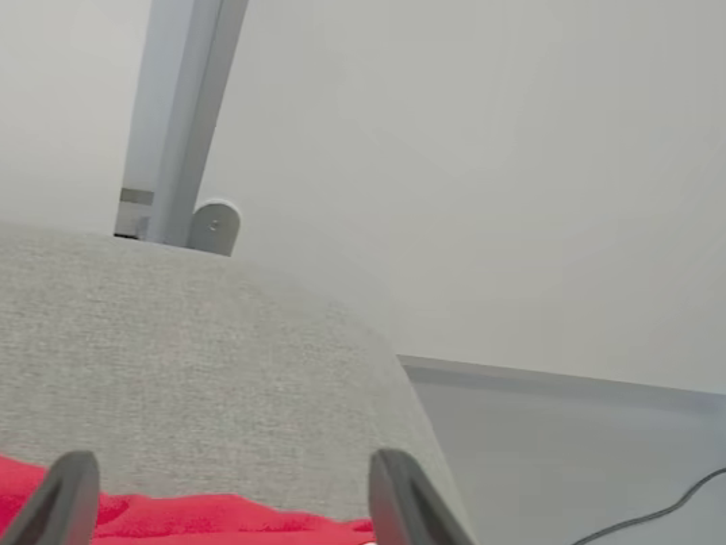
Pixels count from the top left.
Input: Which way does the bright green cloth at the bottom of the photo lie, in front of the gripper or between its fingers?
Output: Between the fingers, but it's red, not green.
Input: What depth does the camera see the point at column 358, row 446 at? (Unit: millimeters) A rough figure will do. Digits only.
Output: 346
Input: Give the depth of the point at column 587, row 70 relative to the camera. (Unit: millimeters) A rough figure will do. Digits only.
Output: 700
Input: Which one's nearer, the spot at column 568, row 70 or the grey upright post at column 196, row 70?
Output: grey upright post
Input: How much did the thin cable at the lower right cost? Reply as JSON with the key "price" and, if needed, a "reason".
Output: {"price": null, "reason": "The photo can't show what the cable cost."}
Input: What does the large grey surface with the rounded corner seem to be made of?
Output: It seems to be covered in woven fabric.
